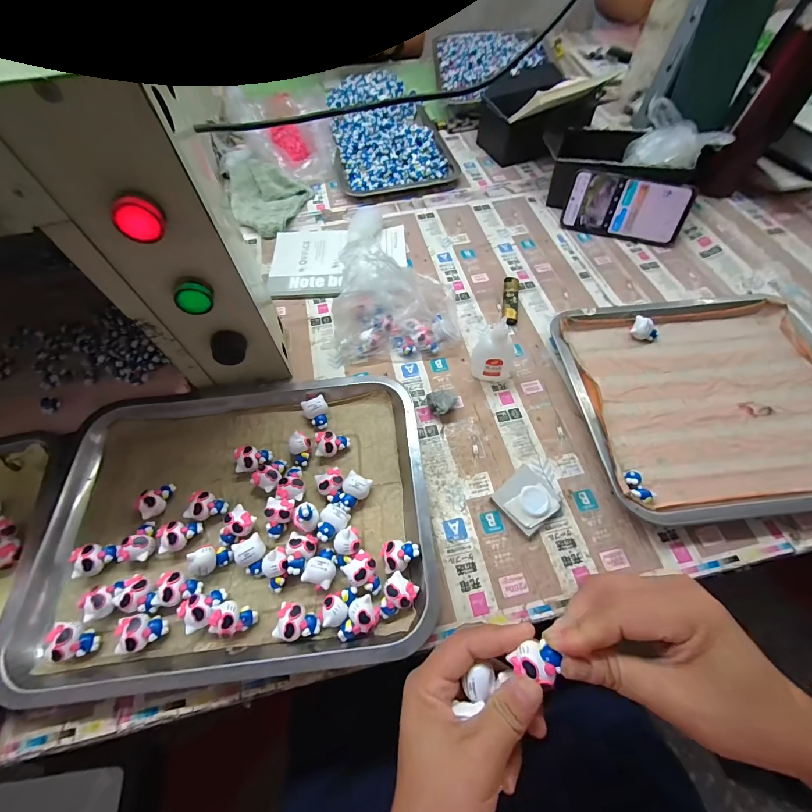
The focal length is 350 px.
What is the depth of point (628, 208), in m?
0.531
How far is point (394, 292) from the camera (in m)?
0.379
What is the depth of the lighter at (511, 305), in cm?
48.6
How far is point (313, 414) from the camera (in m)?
0.372
